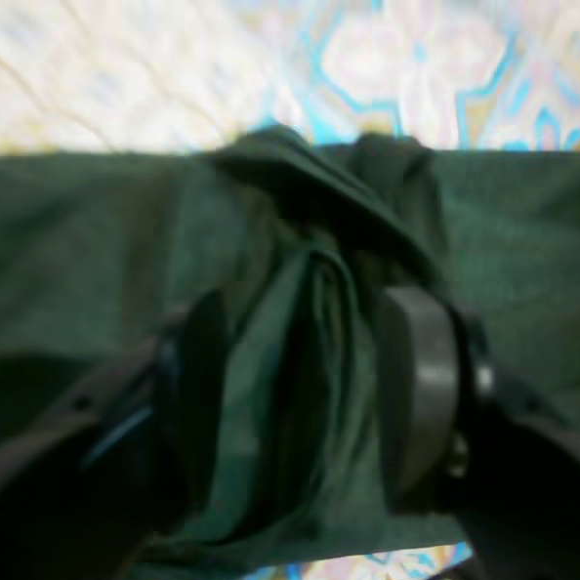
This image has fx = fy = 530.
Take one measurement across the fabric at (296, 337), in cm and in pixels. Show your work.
Physical size ≈ 15.3 cm
Endpoints: (287, 130), (307, 560)
Size in pixels = √((307 − 287)² + (560 − 130)²) = 430 px
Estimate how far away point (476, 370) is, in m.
0.089
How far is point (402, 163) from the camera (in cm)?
19.5
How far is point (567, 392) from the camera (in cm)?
23.3
